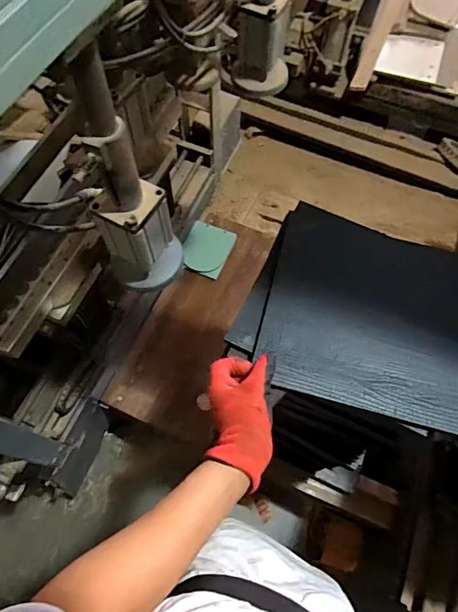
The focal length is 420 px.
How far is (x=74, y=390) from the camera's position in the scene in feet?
3.373

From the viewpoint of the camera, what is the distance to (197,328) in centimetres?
126.0

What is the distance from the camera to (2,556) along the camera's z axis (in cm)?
124.1

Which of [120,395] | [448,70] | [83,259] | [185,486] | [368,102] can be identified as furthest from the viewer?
[368,102]

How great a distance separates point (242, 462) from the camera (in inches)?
17.12

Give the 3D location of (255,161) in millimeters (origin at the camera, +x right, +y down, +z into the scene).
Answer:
(122, -675, 1955)

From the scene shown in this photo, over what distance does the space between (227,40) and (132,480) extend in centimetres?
127.3

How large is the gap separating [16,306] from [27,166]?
0.243 m

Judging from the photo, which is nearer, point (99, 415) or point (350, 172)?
point (99, 415)

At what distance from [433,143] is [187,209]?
135.9cm

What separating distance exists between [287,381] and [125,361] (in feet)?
2.514

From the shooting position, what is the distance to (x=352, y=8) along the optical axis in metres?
1.515

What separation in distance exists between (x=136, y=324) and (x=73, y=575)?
2.899 ft

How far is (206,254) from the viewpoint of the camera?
52.97 inches

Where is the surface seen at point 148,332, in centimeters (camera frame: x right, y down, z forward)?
(-24.6, 8.1, 127.4)

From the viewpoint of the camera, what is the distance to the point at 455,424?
20.17 inches

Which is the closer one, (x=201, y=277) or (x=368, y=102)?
(x=201, y=277)

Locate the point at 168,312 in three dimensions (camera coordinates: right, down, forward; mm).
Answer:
(-188, 19, 1306)

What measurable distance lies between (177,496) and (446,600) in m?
0.773

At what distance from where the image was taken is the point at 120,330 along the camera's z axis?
1.140 meters

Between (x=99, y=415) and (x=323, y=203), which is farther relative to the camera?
(x=323, y=203)

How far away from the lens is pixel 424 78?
1.725 meters

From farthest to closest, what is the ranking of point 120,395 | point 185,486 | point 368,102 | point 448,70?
point 368,102
point 448,70
point 120,395
point 185,486
